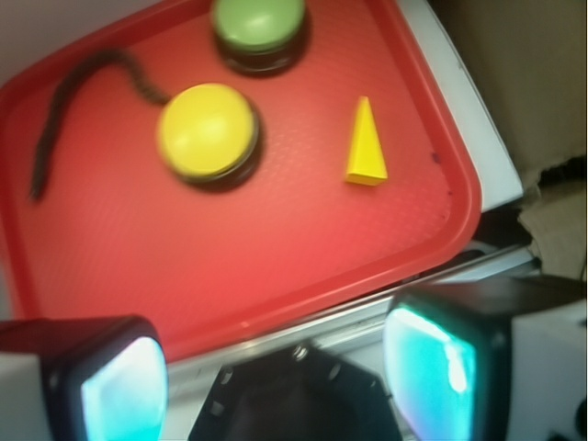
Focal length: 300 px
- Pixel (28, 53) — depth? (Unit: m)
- The depth is 0.268 metres.
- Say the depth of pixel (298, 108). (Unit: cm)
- 26.1 centimetres or so.
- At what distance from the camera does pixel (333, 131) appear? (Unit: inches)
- I'd estimate 10.2 inches.
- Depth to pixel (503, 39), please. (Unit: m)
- Pixel (503, 39) sits about 0.225 metres away.
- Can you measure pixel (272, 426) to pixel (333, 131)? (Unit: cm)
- roughly 22.5 centimetres
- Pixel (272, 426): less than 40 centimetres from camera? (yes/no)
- yes
